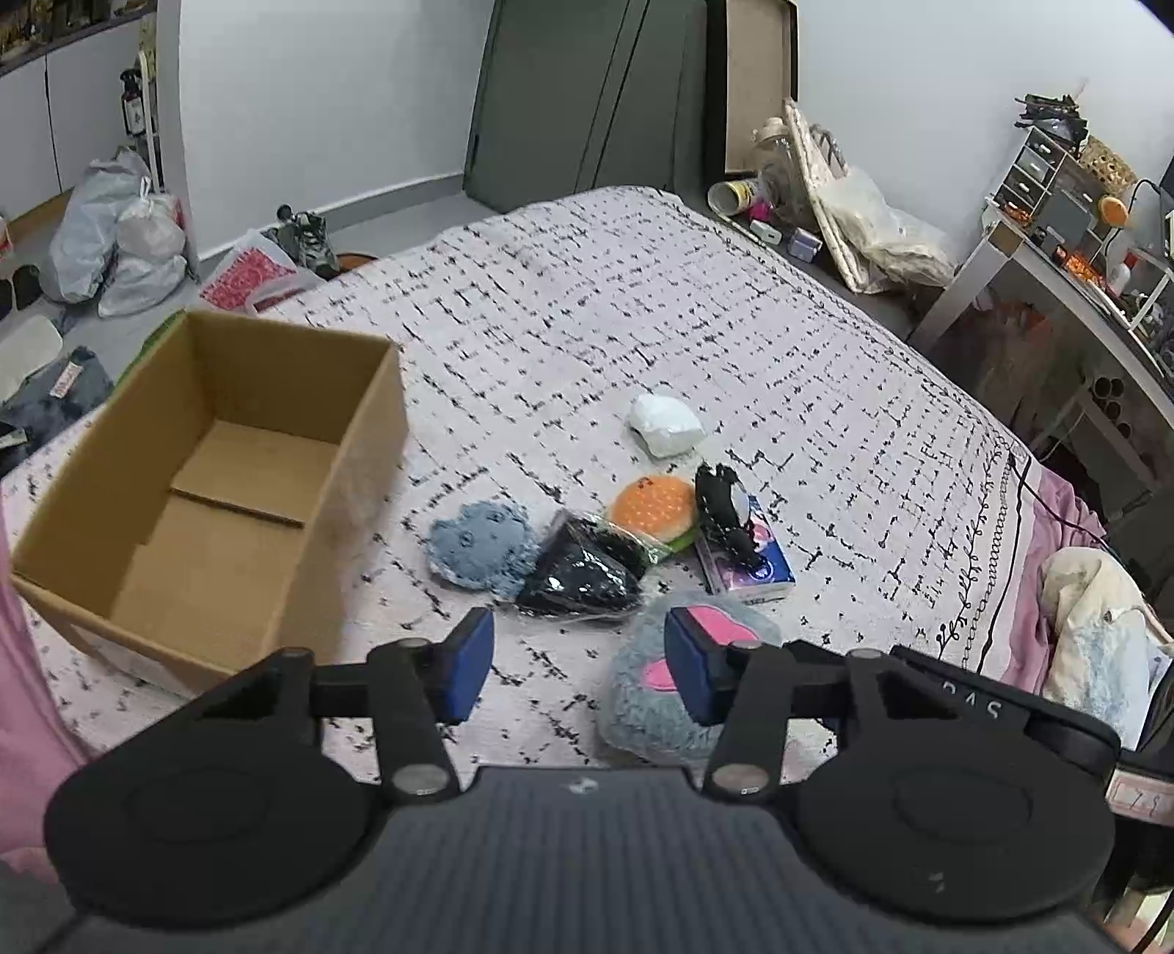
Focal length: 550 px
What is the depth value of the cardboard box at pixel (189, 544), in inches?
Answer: Its depth is about 10.6 in.
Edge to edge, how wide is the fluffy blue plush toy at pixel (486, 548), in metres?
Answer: I'd put it at 0.063 m.
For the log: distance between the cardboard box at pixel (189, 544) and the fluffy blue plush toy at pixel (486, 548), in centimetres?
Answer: 18.9 cm
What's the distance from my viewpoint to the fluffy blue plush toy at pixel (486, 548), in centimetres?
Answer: Around 30.2 cm.
